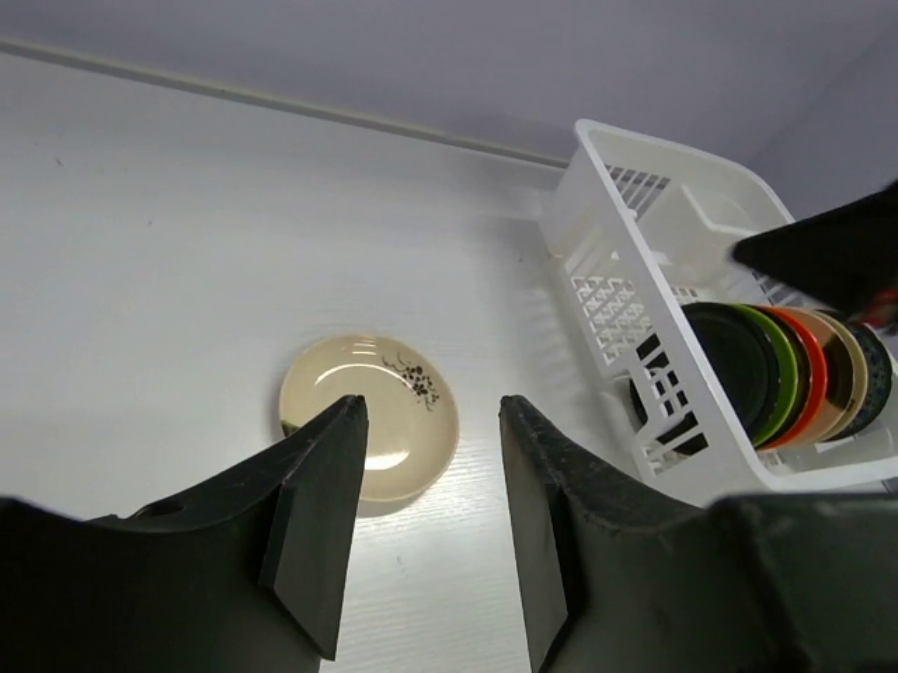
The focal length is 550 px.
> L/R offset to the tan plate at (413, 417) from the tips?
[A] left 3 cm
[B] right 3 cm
A
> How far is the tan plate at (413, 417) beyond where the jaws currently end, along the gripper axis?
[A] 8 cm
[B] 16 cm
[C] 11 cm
B
